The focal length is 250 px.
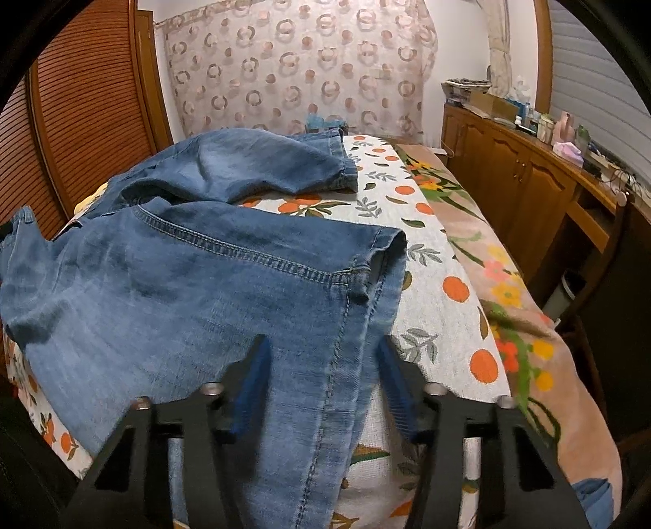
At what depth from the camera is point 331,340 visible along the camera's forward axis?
127mm

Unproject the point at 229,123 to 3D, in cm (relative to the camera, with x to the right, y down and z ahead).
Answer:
(-81.5, -132.5, 180.5)

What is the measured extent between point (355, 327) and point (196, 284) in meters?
0.107

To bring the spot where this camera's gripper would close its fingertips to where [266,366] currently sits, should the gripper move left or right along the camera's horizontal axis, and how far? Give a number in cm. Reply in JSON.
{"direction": "left", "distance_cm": 2.7}

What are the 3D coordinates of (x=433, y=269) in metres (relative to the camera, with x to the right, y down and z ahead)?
(0.071, -0.004, 0.152)

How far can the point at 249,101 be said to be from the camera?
1.679m

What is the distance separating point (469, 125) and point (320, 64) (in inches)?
48.07

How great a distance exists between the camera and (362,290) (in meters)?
0.139

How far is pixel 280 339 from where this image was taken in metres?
0.129

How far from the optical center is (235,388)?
7.8cm

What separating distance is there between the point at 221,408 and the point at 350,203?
186mm

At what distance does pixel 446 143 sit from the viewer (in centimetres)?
172.3

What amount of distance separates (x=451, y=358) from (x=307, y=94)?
2.169 metres

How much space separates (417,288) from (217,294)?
0.123m

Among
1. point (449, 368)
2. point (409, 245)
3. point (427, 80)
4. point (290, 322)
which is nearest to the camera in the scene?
point (449, 368)

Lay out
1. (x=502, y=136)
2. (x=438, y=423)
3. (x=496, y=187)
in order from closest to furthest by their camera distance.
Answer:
(x=438, y=423)
(x=502, y=136)
(x=496, y=187)

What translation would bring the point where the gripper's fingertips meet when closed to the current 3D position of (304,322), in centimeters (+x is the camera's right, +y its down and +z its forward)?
(-1.1, -1.1, 0.5)

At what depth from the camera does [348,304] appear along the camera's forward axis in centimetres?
13.9

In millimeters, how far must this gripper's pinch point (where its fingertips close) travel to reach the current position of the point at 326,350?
6

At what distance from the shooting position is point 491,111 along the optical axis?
40.86 inches

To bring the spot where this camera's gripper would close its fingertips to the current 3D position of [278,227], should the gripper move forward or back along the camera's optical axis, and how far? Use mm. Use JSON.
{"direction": "forward", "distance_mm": 41}

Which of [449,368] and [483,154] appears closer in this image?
[449,368]

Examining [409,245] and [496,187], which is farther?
[496,187]

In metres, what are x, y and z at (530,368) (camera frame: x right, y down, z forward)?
(0.352, 0.157, 0.301)

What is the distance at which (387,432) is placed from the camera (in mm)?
90

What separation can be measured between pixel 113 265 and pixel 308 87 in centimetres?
209.7

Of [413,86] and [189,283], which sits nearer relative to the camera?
[189,283]
